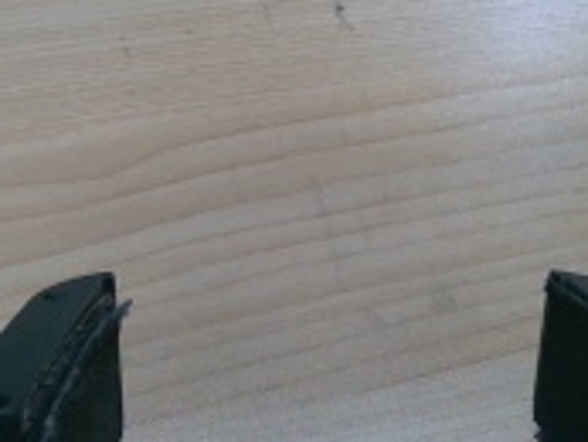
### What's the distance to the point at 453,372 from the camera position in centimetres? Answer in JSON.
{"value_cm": 15.5}

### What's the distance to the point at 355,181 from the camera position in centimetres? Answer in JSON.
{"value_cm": 18.5}

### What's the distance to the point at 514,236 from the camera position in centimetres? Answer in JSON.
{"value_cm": 17.7}

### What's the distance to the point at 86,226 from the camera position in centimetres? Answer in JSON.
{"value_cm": 17.6}

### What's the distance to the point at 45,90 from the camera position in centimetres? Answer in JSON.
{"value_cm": 20.3}

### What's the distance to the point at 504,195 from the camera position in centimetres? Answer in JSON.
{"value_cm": 18.4}

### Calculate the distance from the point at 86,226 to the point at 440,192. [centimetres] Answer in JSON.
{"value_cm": 8.6}

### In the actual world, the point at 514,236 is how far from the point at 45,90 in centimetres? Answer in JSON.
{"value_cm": 12.9}

